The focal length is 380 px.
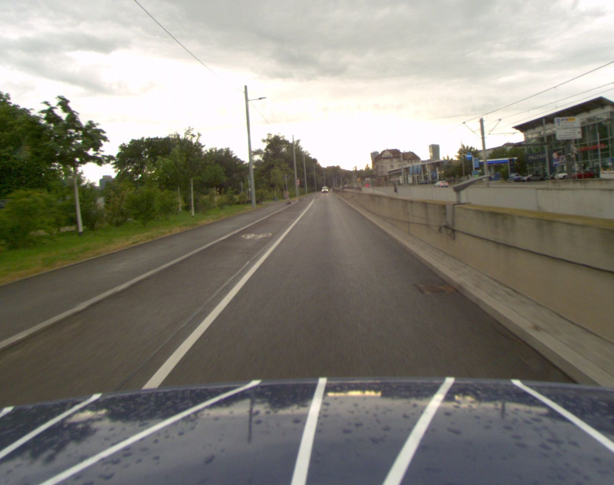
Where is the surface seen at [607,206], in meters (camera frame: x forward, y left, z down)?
(15.05, -12.57, -1.51)

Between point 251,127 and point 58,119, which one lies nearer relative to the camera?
point 58,119

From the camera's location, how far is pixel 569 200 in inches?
685

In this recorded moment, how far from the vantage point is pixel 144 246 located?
12297 mm

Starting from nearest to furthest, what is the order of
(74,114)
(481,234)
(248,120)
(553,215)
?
(481,234) → (74,114) → (553,215) → (248,120)

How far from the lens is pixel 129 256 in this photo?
35.0 ft

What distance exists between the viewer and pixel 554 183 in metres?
32.8

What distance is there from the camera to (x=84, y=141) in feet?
45.1

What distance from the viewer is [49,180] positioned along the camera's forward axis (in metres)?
44.9

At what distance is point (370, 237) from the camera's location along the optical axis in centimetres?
1194

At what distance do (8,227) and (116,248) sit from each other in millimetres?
2732

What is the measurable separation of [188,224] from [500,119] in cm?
3183

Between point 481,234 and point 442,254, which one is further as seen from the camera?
point 442,254

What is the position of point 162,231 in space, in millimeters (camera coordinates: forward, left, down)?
(17019, 6308, -574)

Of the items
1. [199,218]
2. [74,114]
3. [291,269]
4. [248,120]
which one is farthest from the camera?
[248,120]

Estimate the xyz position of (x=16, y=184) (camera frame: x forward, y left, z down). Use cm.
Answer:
(4260, 3191, -657)

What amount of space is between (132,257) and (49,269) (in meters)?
1.91

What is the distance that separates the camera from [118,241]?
1395cm

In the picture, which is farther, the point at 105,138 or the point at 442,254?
the point at 105,138

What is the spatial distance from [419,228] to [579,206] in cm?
1261

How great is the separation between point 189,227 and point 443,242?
13.1m

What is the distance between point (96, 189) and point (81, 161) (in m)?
6.46

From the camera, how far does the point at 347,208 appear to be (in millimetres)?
26968
